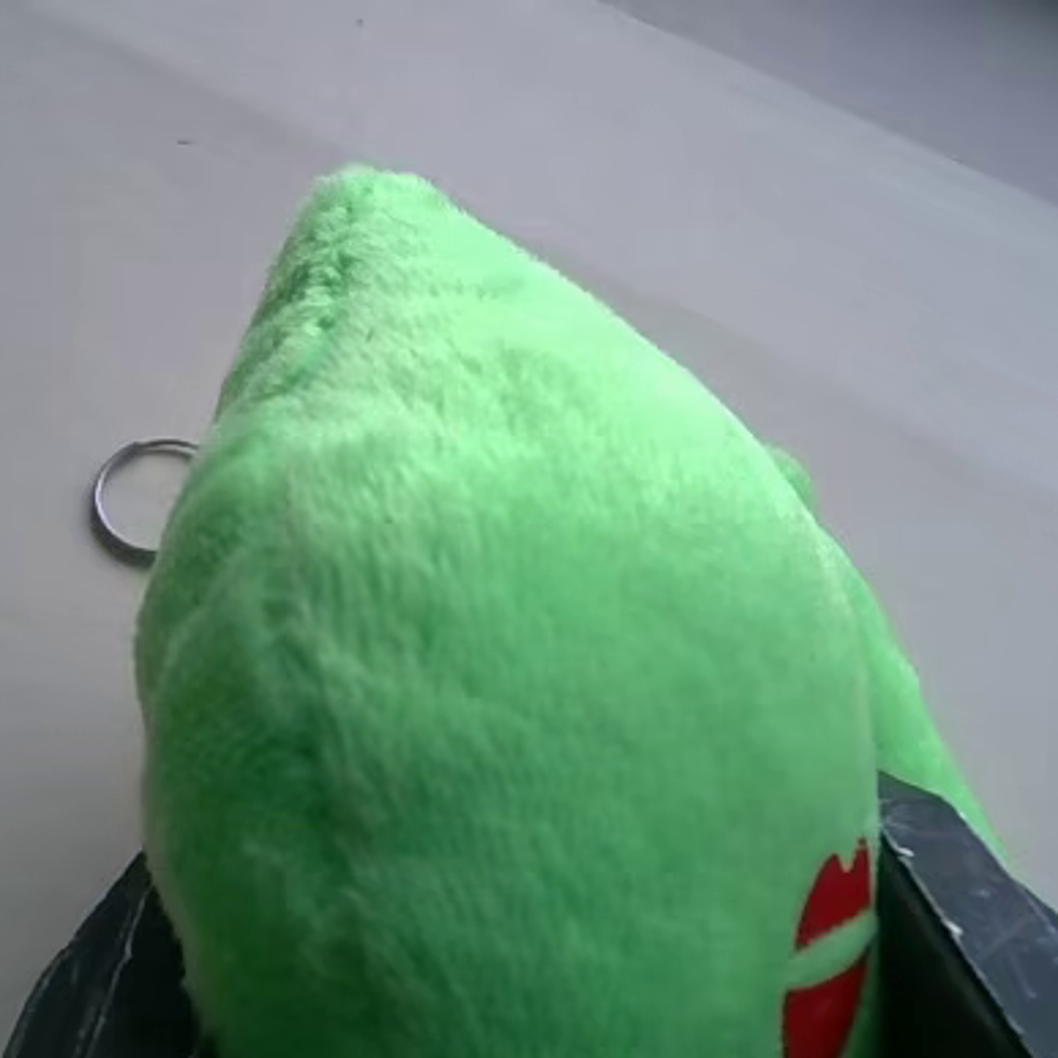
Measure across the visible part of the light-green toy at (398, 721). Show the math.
Physical size ≈ 4.7 cm
Edges: (141, 636), (871, 878)
Size in pixels = sqrt((871 - 141)^2 + (878 - 636)^2) = 769 px
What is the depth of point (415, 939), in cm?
5.4
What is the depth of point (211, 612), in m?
0.061
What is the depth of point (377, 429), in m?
0.064
